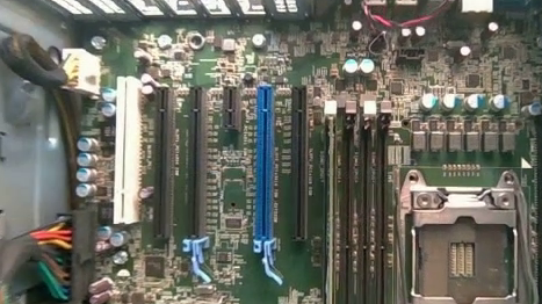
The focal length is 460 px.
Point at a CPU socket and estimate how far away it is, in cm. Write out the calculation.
Location: (464, 268)
Endpoints: (398, 258), (530, 260)
Apparent size = sqrt((530 - 398)^2 + (260 - 258)^2) = 132 px
Real size ≈ 7.7 cm
Distance from the camera = focal length * real size / apparent size = 460 * 7.7 / 132 = 26.8 cm
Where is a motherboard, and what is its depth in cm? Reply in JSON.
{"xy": [330, 172], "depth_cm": 27.3}
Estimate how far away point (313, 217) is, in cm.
27.5
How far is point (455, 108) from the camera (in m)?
0.27
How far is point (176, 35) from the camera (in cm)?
28.4
